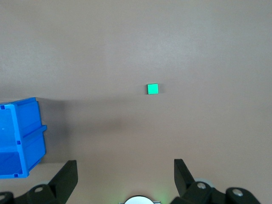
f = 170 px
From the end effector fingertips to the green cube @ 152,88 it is 45.0 cm.
